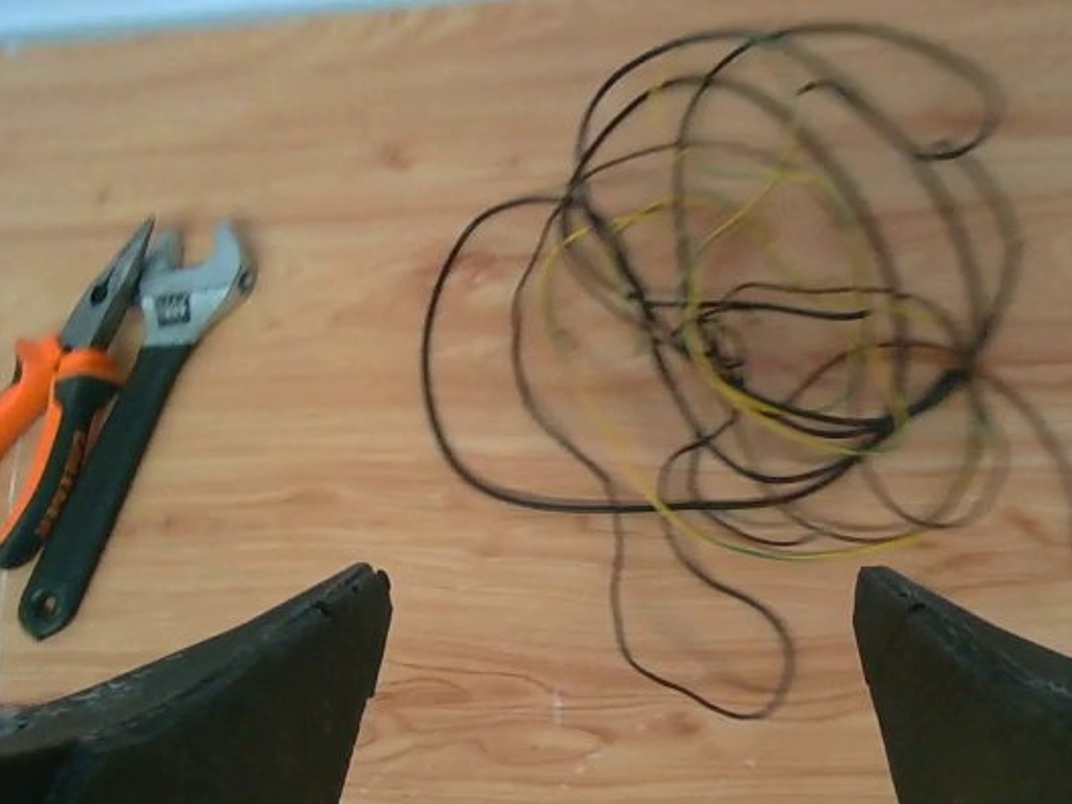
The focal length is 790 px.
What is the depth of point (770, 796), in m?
0.268
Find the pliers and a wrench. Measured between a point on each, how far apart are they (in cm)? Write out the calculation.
Pliers: at (68, 378), depth ≈ 32.8 cm
Wrench: at (185, 301), depth ≈ 34.4 cm
Gap in the image plane ≈ 5.5 cm
Depth gap = 34.4 - 32.8 = 1.6 cm
Distance = √(gap in the image plane² + depth gap²) = √(5.5² + 1.6²) = 5.7 cm
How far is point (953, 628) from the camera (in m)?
0.110
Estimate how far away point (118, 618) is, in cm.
31.9
